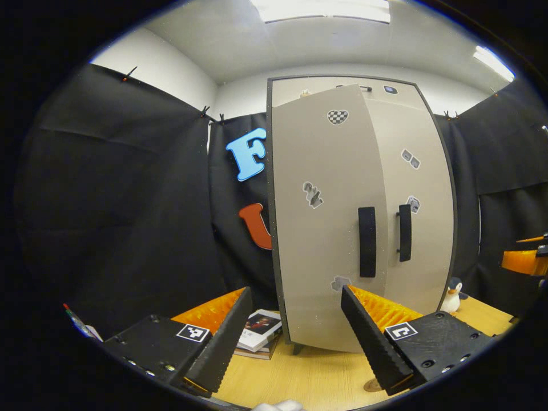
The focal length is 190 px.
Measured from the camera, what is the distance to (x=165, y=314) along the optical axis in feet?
1.956

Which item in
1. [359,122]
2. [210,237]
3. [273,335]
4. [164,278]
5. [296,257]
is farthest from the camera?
[210,237]

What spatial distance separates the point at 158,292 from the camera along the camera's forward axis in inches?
24.06

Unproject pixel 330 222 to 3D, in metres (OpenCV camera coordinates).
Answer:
(0.101, 0.035, 0.318)

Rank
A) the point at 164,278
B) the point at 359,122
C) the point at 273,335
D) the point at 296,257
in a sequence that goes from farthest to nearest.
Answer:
the point at 164,278, the point at 273,335, the point at 296,257, the point at 359,122

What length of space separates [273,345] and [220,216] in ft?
2.675

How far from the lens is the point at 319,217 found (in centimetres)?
33.4

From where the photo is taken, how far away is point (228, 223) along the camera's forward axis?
3.465 ft

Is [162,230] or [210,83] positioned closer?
[162,230]

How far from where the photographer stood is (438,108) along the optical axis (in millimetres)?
851

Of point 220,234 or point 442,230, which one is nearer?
point 442,230

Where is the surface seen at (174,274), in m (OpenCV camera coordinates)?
(-0.484, 0.359, 0.730)

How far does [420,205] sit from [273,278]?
3.095 feet

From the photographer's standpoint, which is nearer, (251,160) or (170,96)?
(170,96)

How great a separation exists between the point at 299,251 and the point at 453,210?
394 millimetres

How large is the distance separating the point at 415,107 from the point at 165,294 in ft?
4.111

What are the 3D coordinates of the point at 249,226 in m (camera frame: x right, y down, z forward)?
(-0.140, 0.133, 1.041)

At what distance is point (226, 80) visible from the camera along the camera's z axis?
4.766 feet

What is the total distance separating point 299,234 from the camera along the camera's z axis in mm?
366

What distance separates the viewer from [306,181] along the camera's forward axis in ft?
1.150

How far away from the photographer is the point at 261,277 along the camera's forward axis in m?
1.037

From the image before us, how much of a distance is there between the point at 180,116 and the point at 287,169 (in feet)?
2.597

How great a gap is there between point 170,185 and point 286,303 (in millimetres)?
743
